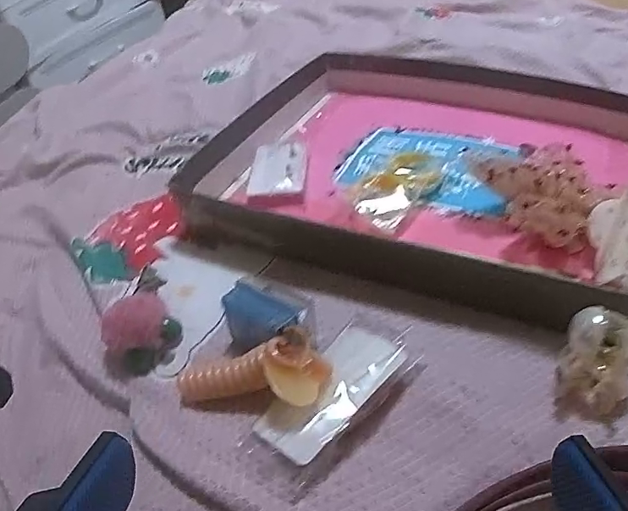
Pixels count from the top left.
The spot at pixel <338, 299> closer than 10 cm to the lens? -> No.
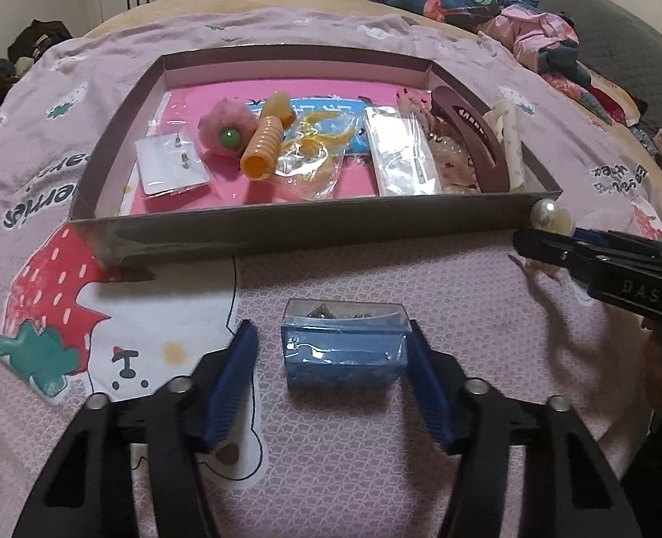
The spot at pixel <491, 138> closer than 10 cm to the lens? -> No.
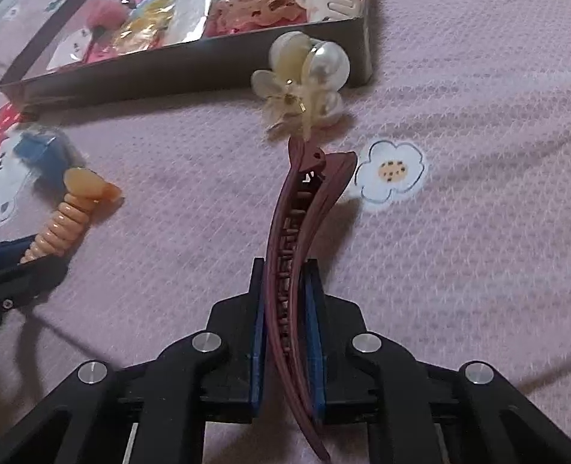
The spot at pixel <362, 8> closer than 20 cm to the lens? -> Yes.
